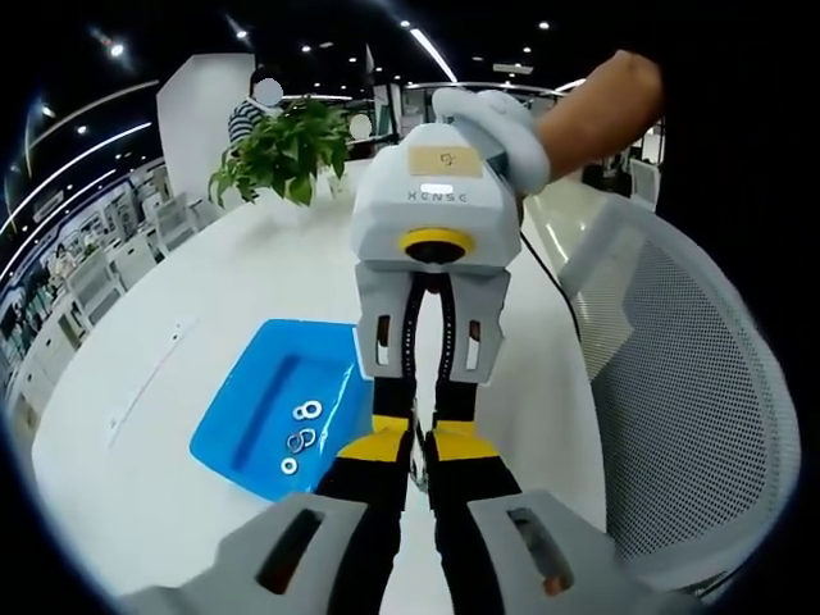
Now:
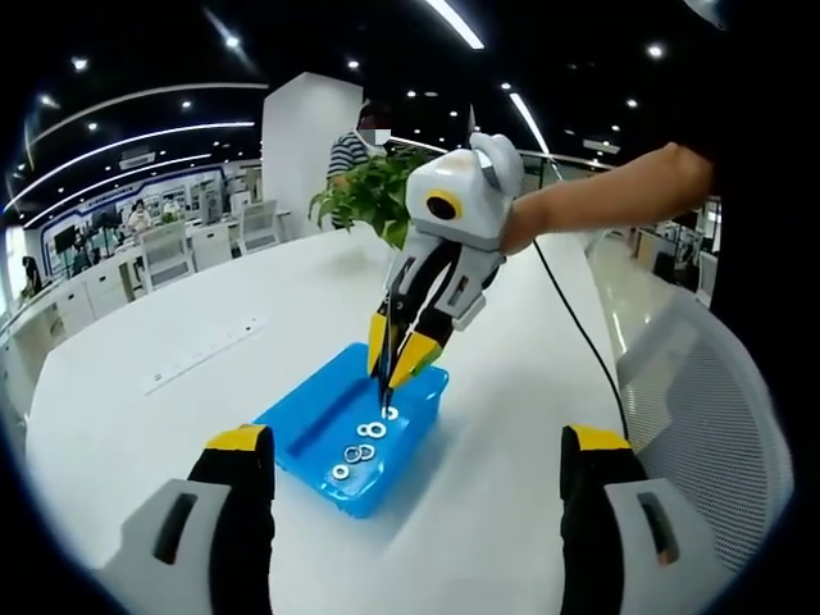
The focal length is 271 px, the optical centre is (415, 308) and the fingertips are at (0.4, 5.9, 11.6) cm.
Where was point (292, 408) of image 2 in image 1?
[222, 410]
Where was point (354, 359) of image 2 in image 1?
[274, 338]
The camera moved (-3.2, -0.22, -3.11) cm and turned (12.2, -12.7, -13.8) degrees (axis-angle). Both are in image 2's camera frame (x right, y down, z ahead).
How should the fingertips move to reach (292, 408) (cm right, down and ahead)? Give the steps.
Same point in image 1: (222, 410)
Lens distortion: too large to triangulate
Depth by eye ≈ 23.0 cm
Right of the camera ≈ -11.9 cm
Down from the camera ≈ 9.6 cm
Offset = (right, down, depth) − fingertips = (-11.9, 9.6, 23.0) − (0.4, 5.9, 11.6) = (-12.3, 3.7, 11.4) cm
Would closing now pinch that exact spot? no
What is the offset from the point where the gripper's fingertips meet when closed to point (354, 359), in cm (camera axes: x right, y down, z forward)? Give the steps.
Same point in image 1: (274, 338)
Lens distortion: too large to triangulate
Depth by eye ≈ 30.9 cm
Right of the camera ≈ -7.2 cm
Down from the camera ≈ 6.0 cm
Offset = (right, down, depth) − fingertips = (-7.2, 6.0, 30.9) − (0.4, 5.9, 11.6) = (-7.6, 0.1, 19.3) cm
Would closing now pinch that exact spot? no
